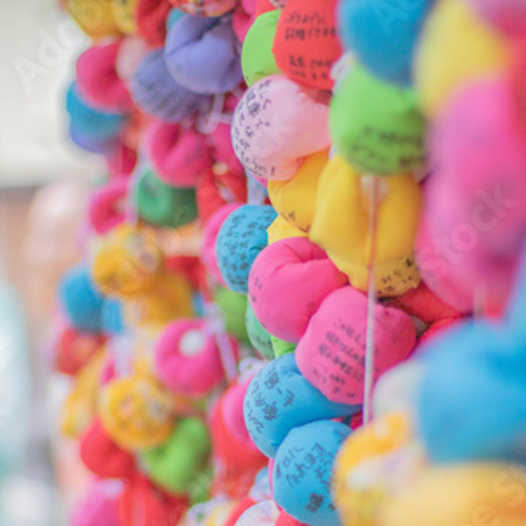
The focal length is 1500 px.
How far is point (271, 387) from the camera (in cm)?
75.1
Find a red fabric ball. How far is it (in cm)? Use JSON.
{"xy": [233, 456], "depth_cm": 91.8}
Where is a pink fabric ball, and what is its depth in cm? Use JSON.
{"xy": [348, 345], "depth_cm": 70.6}
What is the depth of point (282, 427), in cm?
74.9
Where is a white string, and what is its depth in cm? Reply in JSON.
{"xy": [367, 394], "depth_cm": 69.6}
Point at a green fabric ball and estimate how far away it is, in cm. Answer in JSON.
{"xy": [376, 124], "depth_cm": 61.5}
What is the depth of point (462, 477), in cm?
53.7
